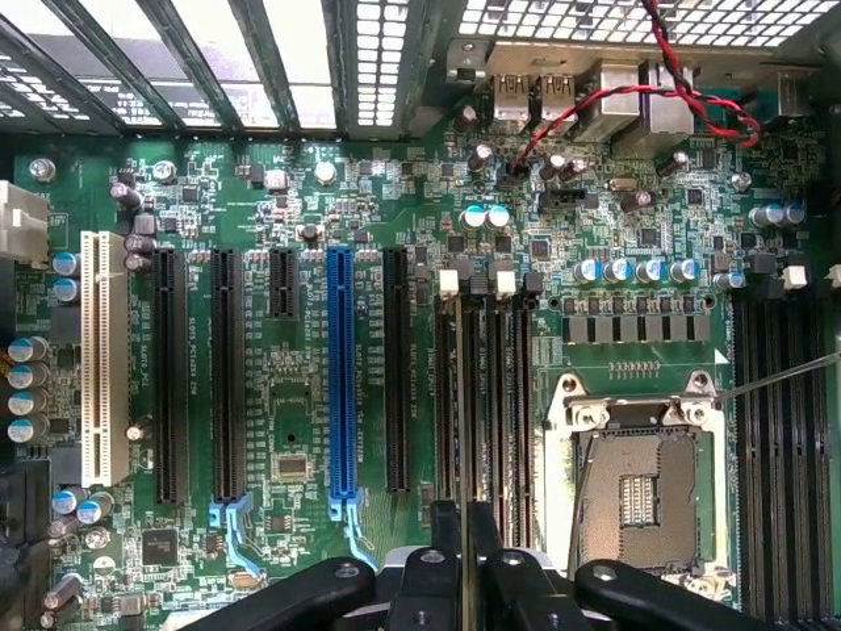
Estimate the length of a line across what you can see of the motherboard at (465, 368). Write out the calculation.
Physical size ~ 26.6 cm
Endpoints: (39, 386), (735, 358)
Apparent size = sqrt((735 - 39)**2 + (386 - 358)**2) = 697 px
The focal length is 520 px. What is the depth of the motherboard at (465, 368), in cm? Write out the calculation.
Depth = focal length * physical size / apparent size = 520 * 26.6 / 697 = 19.8 cm
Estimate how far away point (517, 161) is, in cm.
18.2
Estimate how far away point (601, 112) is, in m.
0.180
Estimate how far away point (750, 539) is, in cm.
20.8
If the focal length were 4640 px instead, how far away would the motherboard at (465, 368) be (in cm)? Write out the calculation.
Depth = focal length * physical size / apparent size = 4640 * 26.6 / 697 = 177.1 cm
